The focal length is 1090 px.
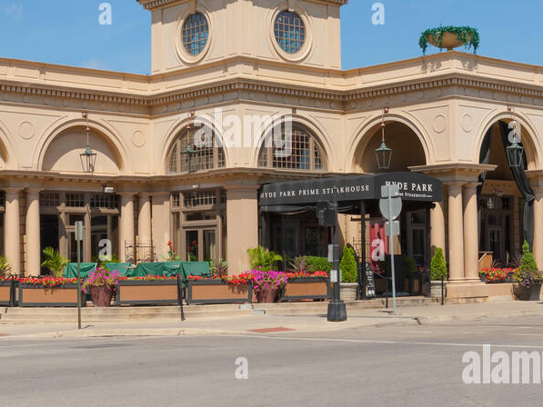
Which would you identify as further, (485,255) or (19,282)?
(485,255)

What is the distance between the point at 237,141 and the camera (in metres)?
37.5

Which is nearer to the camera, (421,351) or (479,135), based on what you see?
(421,351)

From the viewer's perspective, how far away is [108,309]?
3020cm

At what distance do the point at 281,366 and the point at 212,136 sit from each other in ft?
74.2

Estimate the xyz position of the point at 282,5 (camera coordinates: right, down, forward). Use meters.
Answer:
(0.41, -7.57, 41.34)

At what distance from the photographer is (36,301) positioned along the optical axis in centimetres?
3076

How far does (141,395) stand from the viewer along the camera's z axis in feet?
44.0

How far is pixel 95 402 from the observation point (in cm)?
1280

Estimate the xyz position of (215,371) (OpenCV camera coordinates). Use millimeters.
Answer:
(-851, 2523, 16383)

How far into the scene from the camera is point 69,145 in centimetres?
3959

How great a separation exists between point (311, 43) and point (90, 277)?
15.3 meters

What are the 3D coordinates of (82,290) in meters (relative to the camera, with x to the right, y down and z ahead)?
(-5.39, 2.47, 30.85)

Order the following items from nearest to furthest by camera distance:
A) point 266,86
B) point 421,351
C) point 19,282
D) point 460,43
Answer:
point 421,351 → point 19,282 → point 266,86 → point 460,43

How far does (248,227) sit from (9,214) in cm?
828

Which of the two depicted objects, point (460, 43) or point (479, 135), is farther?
point (460, 43)

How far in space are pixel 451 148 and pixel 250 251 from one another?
7680mm

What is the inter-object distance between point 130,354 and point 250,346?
2.79m

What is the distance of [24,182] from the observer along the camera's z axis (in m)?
37.7

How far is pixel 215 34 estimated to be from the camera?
41.1 metres

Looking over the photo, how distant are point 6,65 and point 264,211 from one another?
10.4 m

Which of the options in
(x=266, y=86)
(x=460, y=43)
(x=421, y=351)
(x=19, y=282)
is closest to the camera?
(x=421, y=351)

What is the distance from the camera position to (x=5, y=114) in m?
37.4
